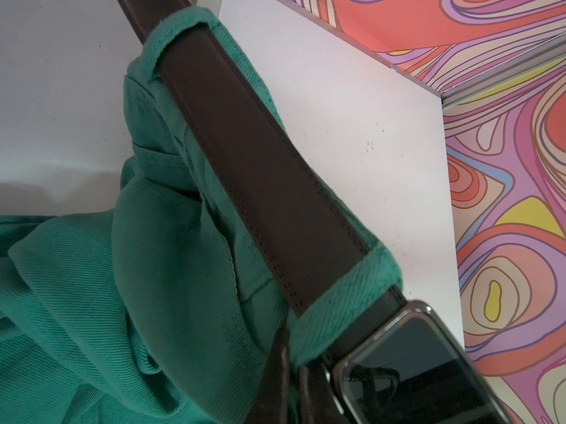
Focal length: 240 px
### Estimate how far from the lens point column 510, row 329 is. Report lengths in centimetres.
53.6 centimeters

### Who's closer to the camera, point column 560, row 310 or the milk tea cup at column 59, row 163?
not in frame

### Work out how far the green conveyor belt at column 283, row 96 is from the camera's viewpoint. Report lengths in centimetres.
not in frame

